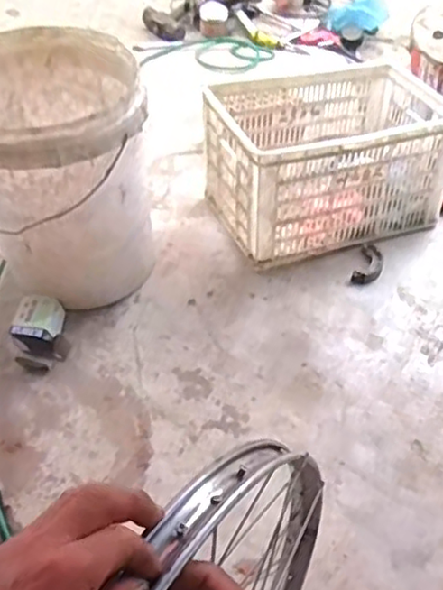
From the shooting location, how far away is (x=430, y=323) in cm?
120.0

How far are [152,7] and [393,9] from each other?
76.9 centimetres

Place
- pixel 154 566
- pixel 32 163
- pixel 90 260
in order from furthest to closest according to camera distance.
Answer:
pixel 90 260
pixel 32 163
pixel 154 566

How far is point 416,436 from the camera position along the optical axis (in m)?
1.03

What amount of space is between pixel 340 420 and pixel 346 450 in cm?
5.7

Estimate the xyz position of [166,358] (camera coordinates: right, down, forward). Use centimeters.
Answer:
(-9.6, 11.6, 116.6)

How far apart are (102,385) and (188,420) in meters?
0.17

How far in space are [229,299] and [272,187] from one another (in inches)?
8.58

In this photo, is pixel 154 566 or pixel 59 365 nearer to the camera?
pixel 154 566

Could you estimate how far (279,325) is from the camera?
1.21m

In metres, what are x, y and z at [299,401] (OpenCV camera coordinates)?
(0.134, 0.183, 1.088)

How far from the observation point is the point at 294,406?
108.3 cm

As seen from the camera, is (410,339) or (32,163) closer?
(32,163)

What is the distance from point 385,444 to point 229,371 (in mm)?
300

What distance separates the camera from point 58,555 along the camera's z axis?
13.66 inches

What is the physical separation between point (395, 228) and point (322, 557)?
0.74m

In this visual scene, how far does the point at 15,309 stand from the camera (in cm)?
121.5

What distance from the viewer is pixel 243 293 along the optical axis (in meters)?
1.27

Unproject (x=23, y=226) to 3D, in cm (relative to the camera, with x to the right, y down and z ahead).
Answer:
(-30.8, -9.8, 110.5)

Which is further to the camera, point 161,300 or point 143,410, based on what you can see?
point 161,300

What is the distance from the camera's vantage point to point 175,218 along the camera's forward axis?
1.45 metres

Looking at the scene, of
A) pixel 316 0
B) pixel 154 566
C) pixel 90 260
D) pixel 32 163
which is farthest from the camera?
pixel 316 0

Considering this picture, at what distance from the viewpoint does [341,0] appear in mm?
2324
